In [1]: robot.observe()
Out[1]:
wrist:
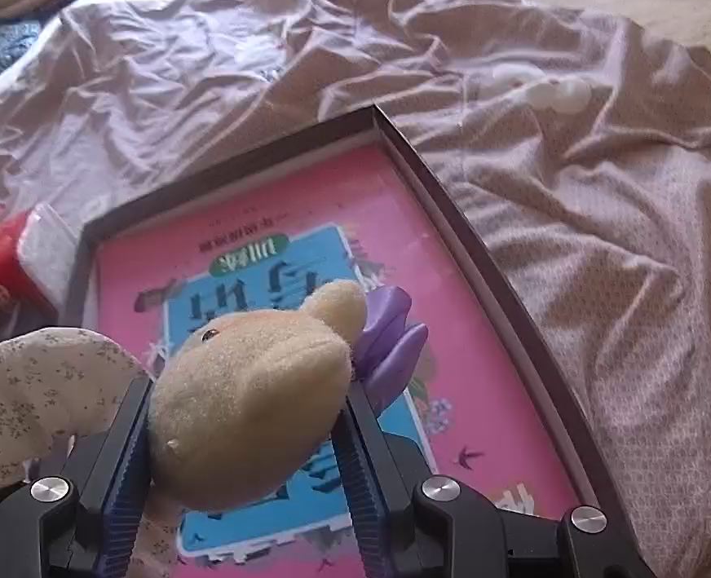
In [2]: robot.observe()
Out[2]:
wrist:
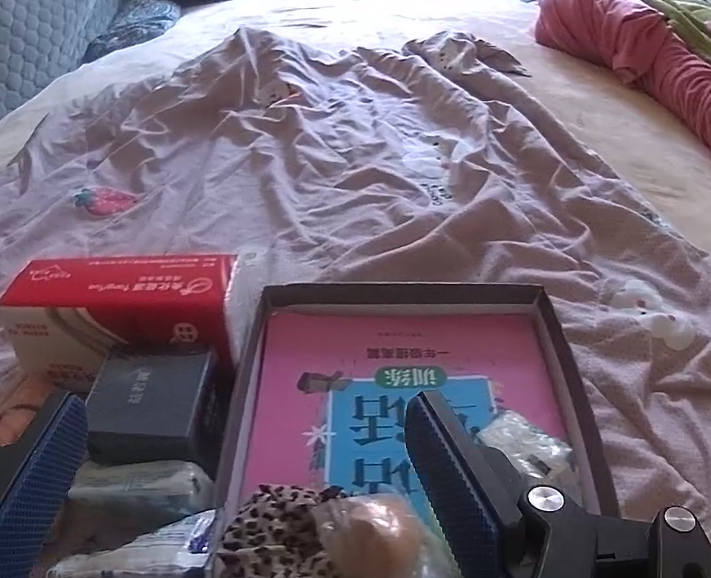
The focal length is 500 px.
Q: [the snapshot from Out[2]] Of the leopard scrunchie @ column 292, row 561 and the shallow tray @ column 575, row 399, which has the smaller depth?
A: The leopard scrunchie sits closer.
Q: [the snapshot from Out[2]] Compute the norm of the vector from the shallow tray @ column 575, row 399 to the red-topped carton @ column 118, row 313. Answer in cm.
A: ~30.9cm
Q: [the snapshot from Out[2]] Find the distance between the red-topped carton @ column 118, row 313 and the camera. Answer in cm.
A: Somewhere near 29.8cm.
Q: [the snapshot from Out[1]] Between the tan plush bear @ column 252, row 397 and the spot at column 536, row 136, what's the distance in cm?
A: 26.7cm
